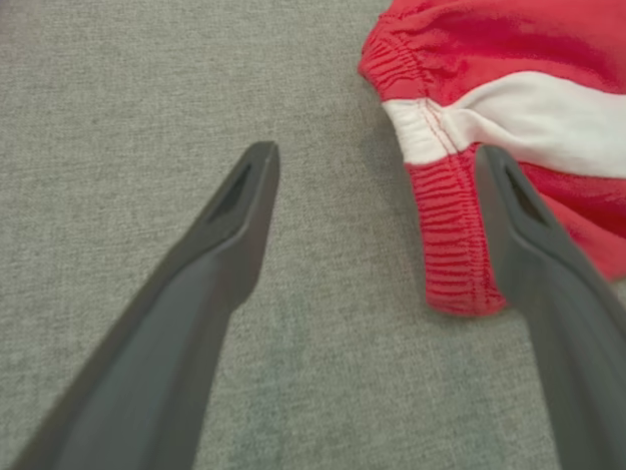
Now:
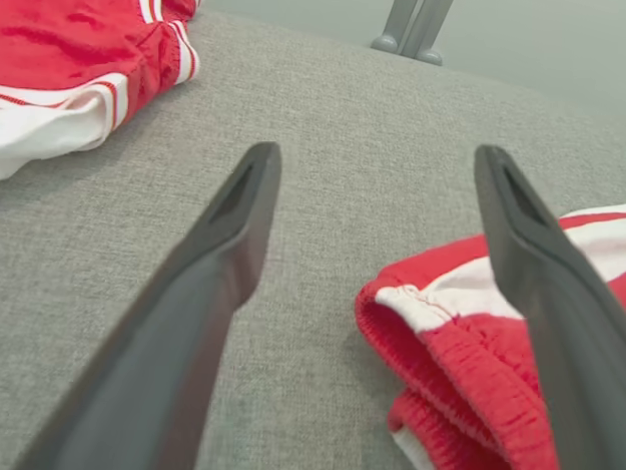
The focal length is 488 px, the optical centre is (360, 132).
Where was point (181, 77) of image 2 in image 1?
out of view
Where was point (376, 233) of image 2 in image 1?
[270, 76]
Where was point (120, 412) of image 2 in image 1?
on the gripper
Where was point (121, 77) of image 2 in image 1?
out of view
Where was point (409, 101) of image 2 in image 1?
out of view
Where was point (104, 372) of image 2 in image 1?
on the gripper
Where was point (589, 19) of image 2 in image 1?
out of view
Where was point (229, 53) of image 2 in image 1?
out of view
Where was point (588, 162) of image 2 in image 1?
out of view
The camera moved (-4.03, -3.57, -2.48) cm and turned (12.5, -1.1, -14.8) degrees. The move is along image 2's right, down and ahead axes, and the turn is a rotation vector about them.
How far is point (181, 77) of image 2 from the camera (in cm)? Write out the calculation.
Match in image 1: out of view, so can't triangulate
Depth by eye ≈ 26.3 cm
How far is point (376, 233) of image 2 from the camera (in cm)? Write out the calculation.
Match in image 1: (270, 76)
Lens distortion: small
Without the rotation = (270, 76) rotated by (-12.5, 1.1, 14.8) degrees = (284, 162)
Parallax in x = 284 - 376 = -92 px
Pixels from centre = 284 - 360 = -76 px
Depth = (focal length × move right - pixels from centre × move ahead) / parallax = (488 × (-4.03) - (-76) × (-2.48)) / (-92) = (-1966.64 - 188.48) / (-92) = -2155.12 / (-92) = 23.4 cm
